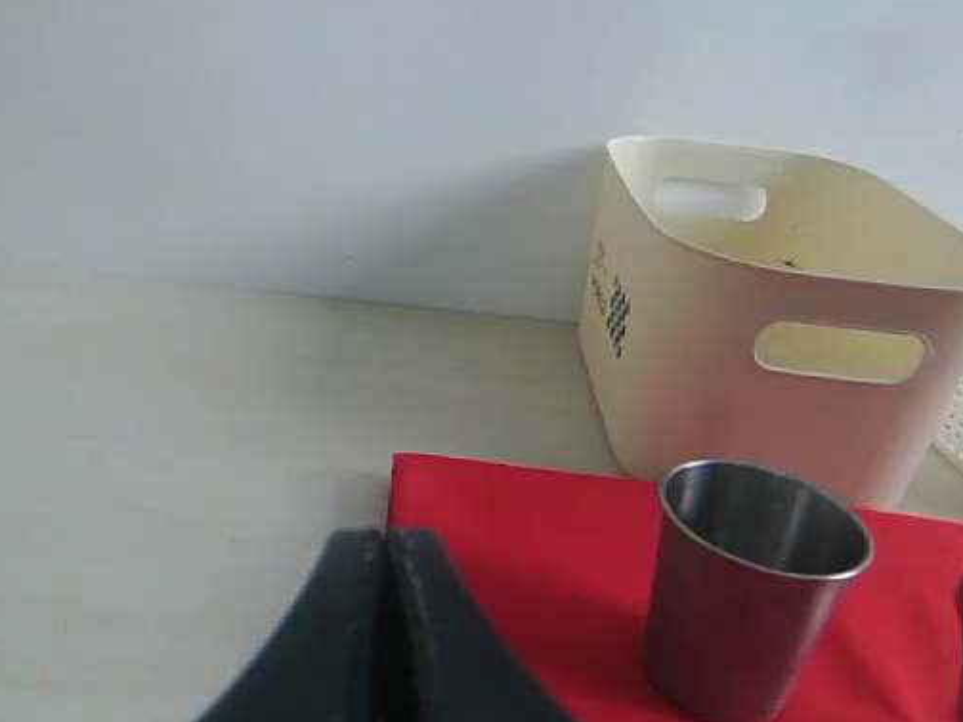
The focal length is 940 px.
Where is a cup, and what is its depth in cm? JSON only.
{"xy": [749, 591], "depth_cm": 32.6}
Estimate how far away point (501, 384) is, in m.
0.607
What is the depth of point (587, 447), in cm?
54.7
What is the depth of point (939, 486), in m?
0.546
